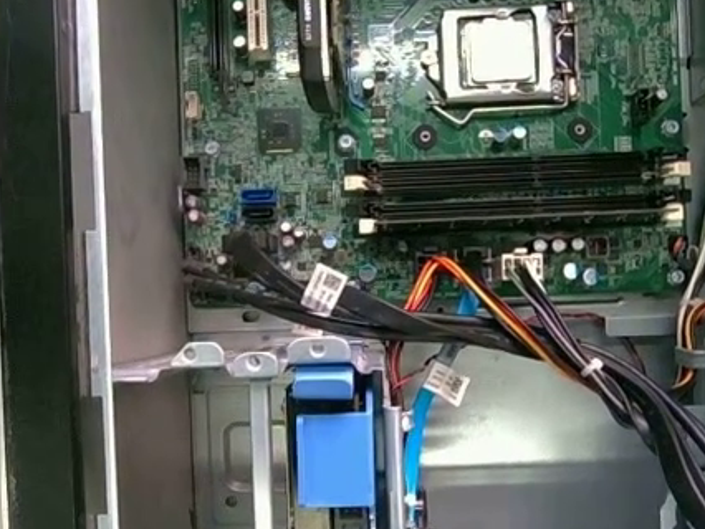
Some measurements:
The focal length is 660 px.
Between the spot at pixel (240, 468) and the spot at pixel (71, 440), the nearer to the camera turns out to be the spot at pixel (71, 440).
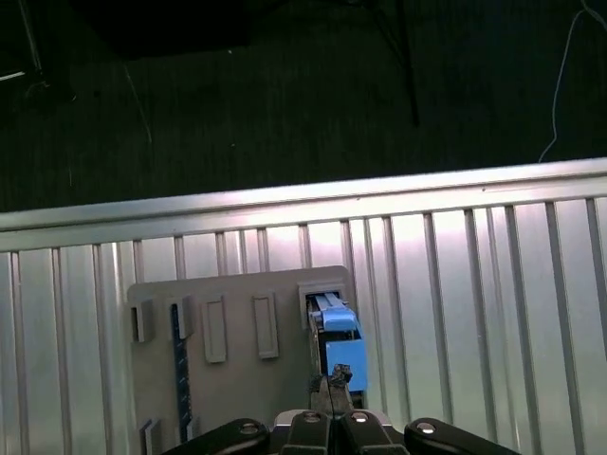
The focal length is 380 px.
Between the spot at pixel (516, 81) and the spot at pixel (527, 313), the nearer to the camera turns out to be the spot at pixel (527, 313).
